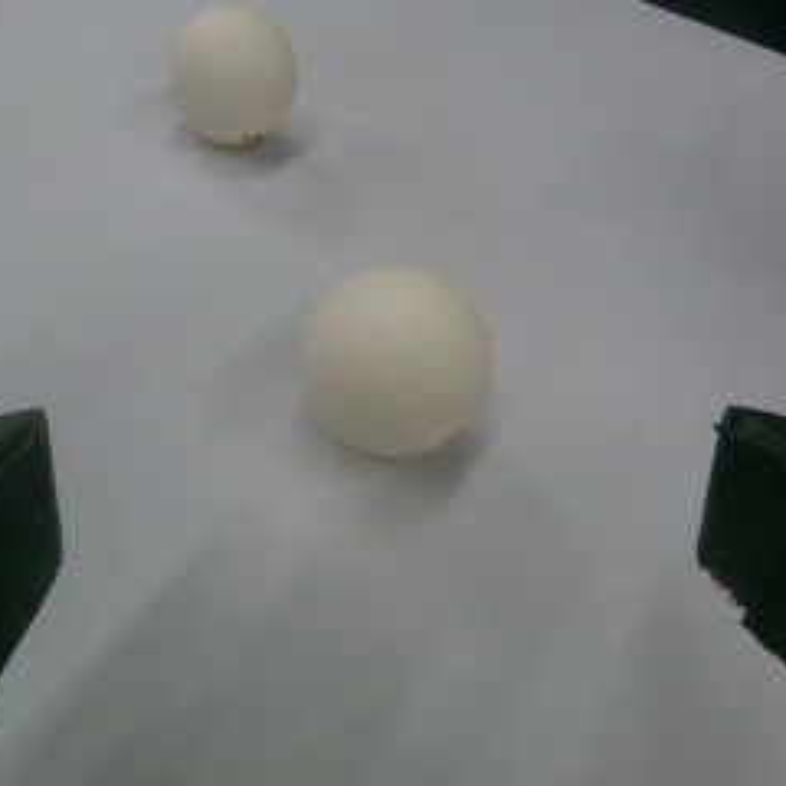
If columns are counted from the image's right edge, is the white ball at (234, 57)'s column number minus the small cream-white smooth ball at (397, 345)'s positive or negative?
Positive.

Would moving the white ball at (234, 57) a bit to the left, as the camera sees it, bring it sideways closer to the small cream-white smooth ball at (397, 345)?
No.

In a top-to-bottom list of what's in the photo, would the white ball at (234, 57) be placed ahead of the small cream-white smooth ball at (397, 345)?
Yes.

